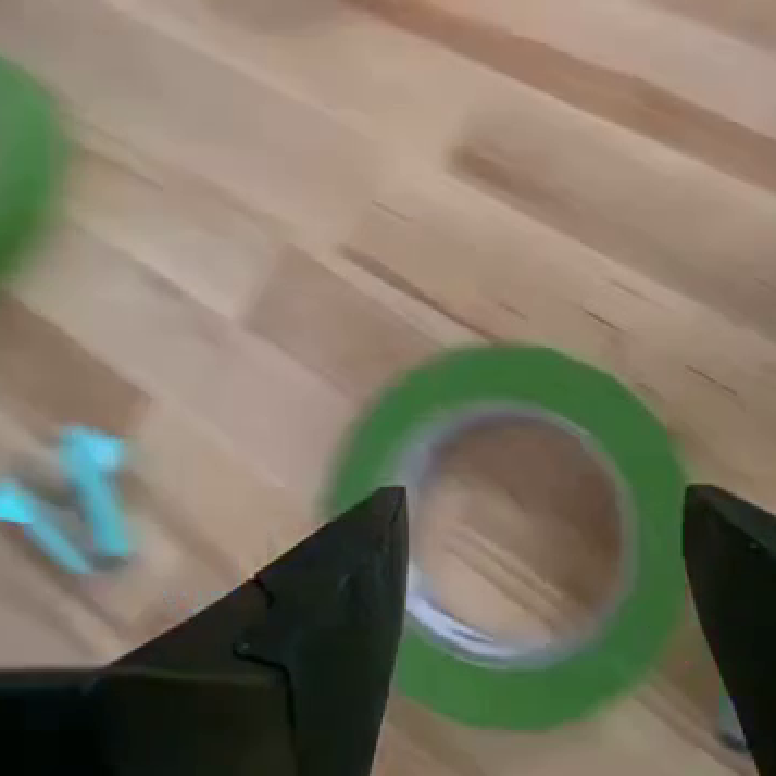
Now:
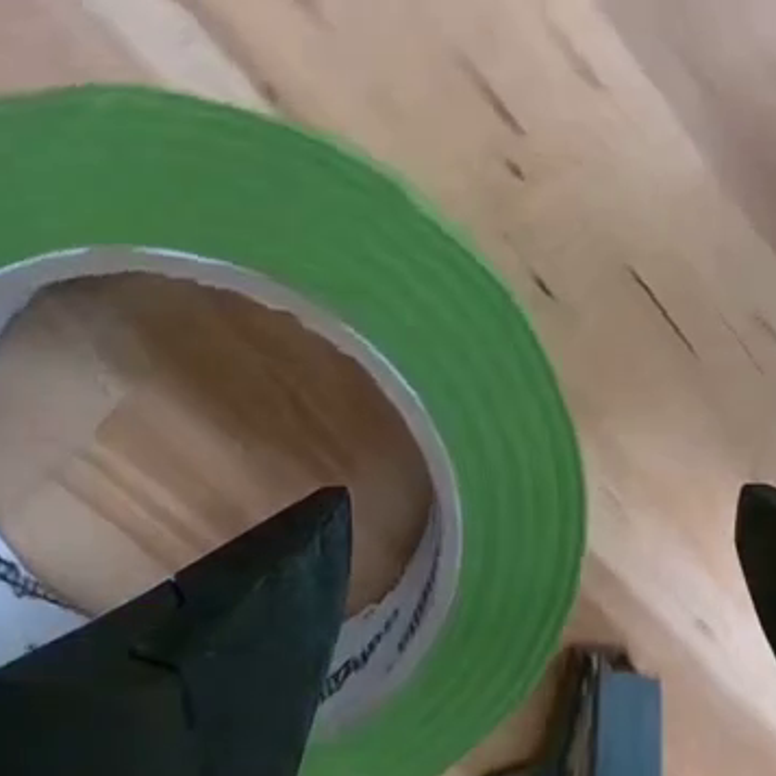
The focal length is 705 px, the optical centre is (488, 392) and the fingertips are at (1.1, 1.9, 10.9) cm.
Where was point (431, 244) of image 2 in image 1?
[576, 370]
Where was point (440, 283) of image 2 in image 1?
[584, 385]
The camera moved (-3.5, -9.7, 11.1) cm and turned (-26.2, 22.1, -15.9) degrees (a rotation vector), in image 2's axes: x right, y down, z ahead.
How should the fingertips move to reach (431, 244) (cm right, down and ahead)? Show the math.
Match in image 1: (576, 370)
Lens distortion: small
With the camera's turn undone = (576, 370) rotated by (26.2, -22.1, 15.9) degrees = (346, 1)
Parallax in y = 1 - 244 = -243 px
Pixels from centre = 1 - 392 = -391 px
Depth = (focal length * move down - pixels from centre * move ahead) / parallax = (705 * (-9.7) - (-391) * 11.1) / (-243) = (-6838.5 - (-4340.1)) / (-243) = -2498.4 / (-243) = 10.3 cm
Right of the camera = (x - centre x) * depth / focal length = (431 - 488) * 10.3 / 705 = -0.8 cm
Down from the camera = (y - centre y) * depth / focal length = (244 - 392) * 10.3 / 705 = -2.2 cm
Offset = (right, down, depth) - fingertips = (-0.8, -2.2, 10.3) - (1.1, 1.9, 10.9) = (-1.9, -4.1, -0.6) cm
Is that point where the fingertips would close? no
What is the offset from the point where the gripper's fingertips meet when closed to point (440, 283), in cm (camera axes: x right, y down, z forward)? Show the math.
Match in image 1: (584, 385)
Lens distortion: small
With the camera's turn undone = (584, 385) rotated by (26.2, -22.1, 15.9) degrees = (350, 23)
Parallax in y = 23 - 283 = -260 px
Pixels from centre = 23 - 392 = -369 px
Depth = (focal length * move down - pixels from centre * move ahead) / parallax = (705 * (-9.7) - (-369) * 11.1) / (-260) = (-6838.5 - (-4095.9)) / (-260) = -2742.6 / (-260) = 10.5 cm
Right of the camera = (x - centre x) * depth / focal length = (440 - 488) * 10.5 / 705 = -0.7 cm
Down from the camera = (y - centre y) * depth / focal length = (283 - 392) * 10.5 / 705 = -1.6 cm
Offset = (right, down, depth) - fingertips = (-0.7, -1.6, 10.5) - (1.1, 1.9, 10.9) = (-1.8, -3.5, -0.4) cm
Is that point where the fingertips would close? no
